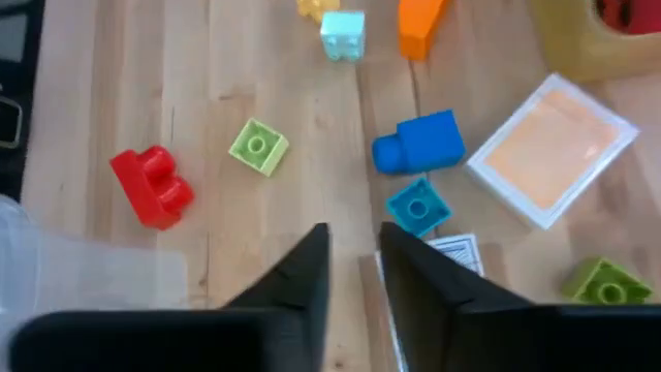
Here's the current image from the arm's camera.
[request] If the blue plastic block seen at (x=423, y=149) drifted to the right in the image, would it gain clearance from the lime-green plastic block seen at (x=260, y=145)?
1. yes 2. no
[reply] 1
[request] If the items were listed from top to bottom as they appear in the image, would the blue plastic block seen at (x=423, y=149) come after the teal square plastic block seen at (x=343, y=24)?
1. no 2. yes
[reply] 2
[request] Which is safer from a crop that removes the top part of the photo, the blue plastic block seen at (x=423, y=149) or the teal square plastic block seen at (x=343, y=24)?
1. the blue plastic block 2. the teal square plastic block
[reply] 1
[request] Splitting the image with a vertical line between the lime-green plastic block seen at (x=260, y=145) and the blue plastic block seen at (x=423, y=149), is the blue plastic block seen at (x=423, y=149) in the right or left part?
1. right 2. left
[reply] 1
